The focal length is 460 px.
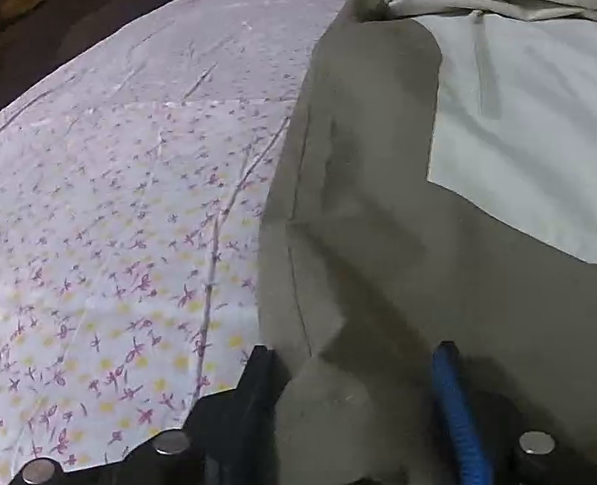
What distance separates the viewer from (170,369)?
0.432 ft

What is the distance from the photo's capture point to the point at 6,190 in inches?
9.10

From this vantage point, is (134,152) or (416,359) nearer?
(416,359)

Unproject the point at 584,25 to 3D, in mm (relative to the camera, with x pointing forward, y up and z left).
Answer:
(313, 195, -246)

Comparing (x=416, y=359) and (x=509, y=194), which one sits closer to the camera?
(x=416, y=359)

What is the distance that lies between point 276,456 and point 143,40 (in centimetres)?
46.6

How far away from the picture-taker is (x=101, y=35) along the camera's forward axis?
1.52m

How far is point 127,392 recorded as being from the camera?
0.416ft

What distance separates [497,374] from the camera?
4.38 inches

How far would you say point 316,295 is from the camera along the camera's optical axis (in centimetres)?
12.6

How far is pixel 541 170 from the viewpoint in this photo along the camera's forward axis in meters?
0.17

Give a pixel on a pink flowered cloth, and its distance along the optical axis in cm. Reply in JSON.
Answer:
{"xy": [90, 216], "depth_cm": 19.9}

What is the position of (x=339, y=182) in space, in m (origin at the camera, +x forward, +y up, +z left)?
(0.176, 0.023, -0.016)

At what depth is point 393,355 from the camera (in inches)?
4.45

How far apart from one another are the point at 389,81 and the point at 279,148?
0.217ft

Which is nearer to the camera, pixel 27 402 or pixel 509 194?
pixel 27 402

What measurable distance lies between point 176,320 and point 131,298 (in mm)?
23

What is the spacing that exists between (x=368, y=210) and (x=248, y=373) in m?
0.08
